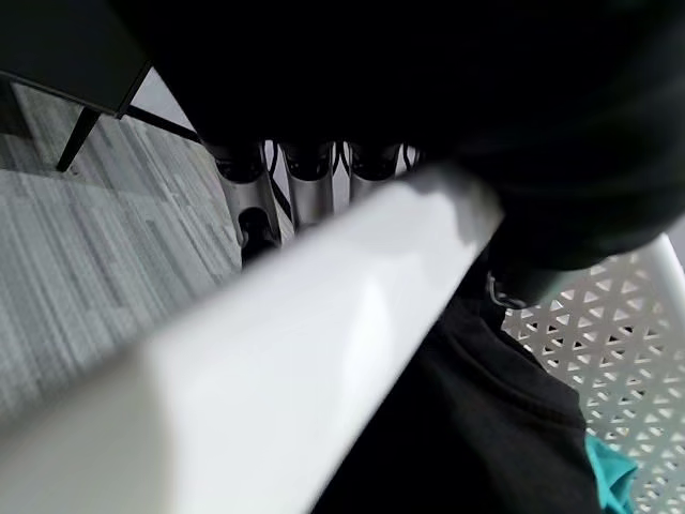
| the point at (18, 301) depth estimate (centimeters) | 64.0 |
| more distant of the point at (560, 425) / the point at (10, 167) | point at (10, 167) |
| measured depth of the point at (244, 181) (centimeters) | 11.5 |
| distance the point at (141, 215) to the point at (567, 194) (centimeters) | 115.1 |
